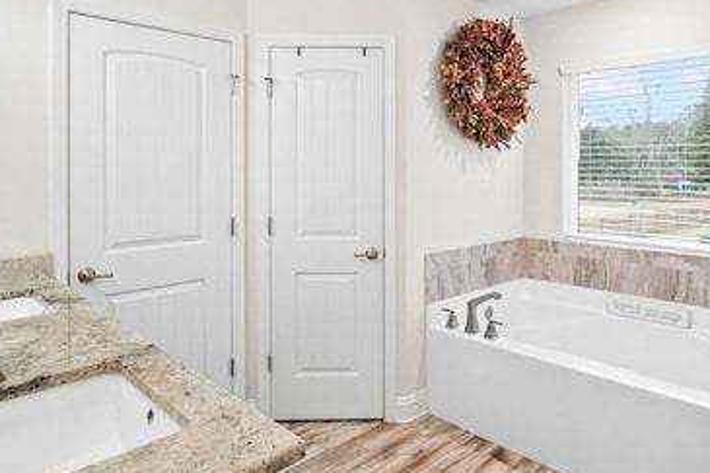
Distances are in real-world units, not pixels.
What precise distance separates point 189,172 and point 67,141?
53cm

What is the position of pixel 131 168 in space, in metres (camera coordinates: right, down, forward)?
(-1.00, -0.33, 2.54)

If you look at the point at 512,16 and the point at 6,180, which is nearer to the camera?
the point at 6,180

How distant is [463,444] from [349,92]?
6.18ft

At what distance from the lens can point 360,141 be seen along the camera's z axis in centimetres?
284

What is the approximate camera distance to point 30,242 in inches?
91.6

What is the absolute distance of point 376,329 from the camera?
2.96m

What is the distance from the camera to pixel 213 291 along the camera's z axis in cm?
285

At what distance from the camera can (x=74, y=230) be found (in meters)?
2.42

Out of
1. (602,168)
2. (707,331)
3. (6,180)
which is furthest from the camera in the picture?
(602,168)

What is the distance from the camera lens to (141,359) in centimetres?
137

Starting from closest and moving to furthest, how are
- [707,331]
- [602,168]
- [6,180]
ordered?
[6,180]
[707,331]
[602,168]

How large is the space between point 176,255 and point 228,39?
1.12 metres

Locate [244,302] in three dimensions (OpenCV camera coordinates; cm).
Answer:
(-57, 33, 297)

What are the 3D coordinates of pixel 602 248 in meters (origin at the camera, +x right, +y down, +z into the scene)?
(1.54, 0.07, 3.16)

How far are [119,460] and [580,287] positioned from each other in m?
2.94

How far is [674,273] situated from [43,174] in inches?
123

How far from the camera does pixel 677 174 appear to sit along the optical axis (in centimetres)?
283

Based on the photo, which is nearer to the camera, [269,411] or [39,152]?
[39,152]

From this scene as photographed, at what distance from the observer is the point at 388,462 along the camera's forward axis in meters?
2.57

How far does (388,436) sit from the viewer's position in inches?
111

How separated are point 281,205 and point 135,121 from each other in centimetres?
80
